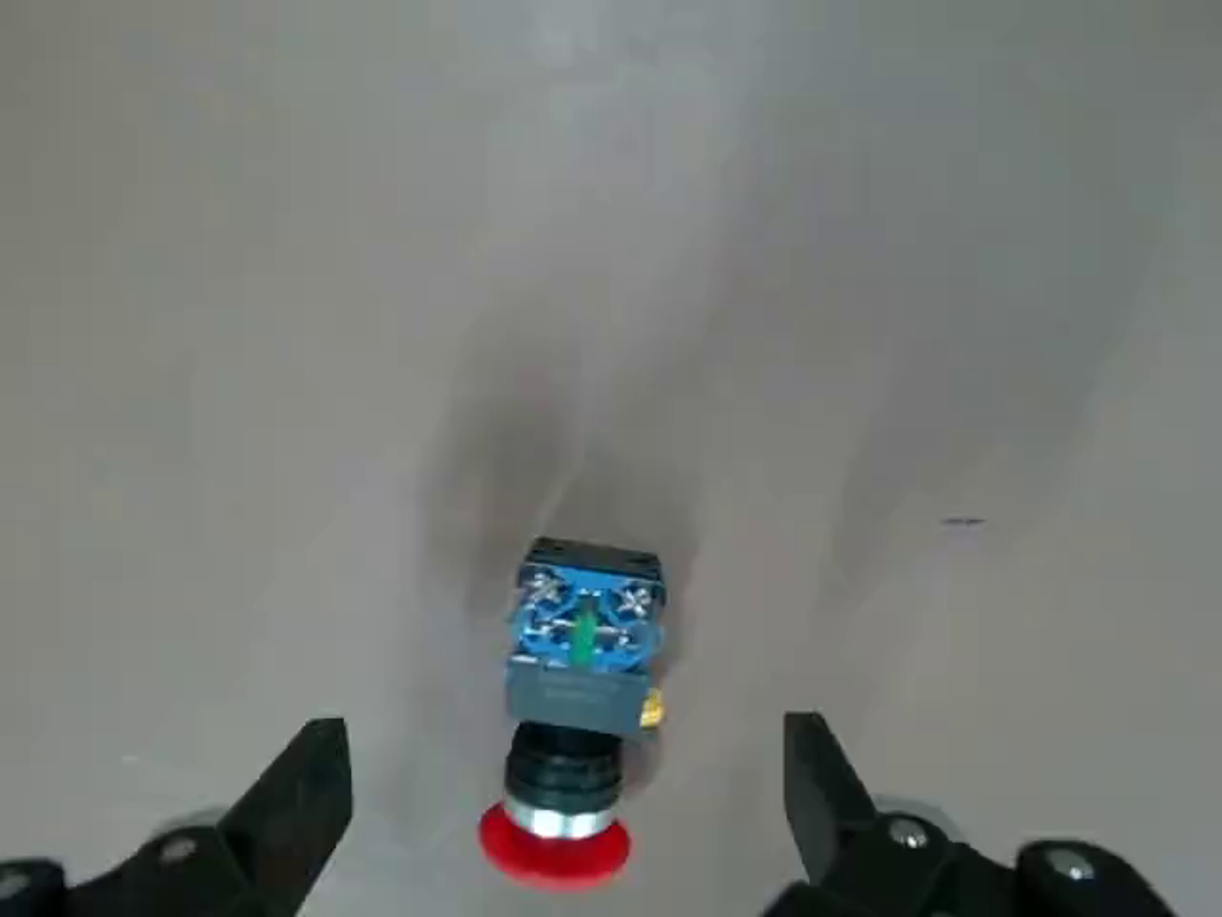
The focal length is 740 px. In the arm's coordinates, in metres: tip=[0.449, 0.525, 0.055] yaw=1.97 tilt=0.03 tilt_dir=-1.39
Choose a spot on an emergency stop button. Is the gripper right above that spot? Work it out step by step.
Emergency stop button: at (569, 717)
Spot straight below the gripper: (579, 686)
Error right in the picture: about -0.002 m
Error up in the picture: about -0.008 m
Picture right, in the arm's axes = (cos(yaw), sin(yaw)) = (cos(1.97), sin(1.97)) = (-0.389, 0.921)
Picture up, in the arm's axes = (-sin(yaw), cos(yaw)) = (-0.921, -0.389)
Move = error right * picture right + error up * picture up = -0.002 * (-0.389, 0.921) + (-0.008) * (-0.921, -0.389) = (0.008, 0.001) m
New position = tip + move = (0.449, 0.525) + (0.008, 0.001) = (0.457, 0.526) m
Distance to move = sqrt(0.008^2 + 0.001^2) = 0.008 m
Lined up (within 0.02 m)? 0.008 < 0.02, so yes
